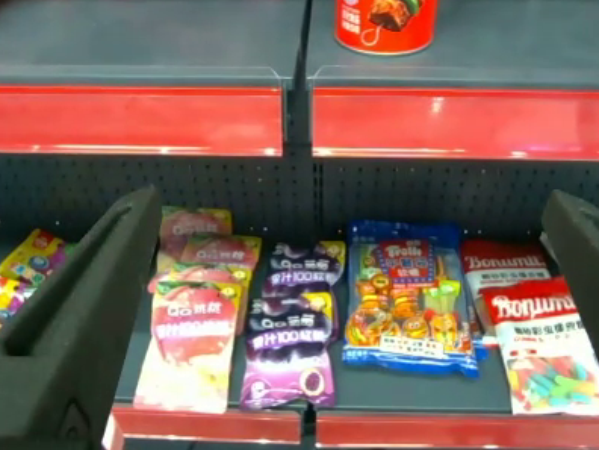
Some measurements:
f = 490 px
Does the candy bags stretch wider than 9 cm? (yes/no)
yes
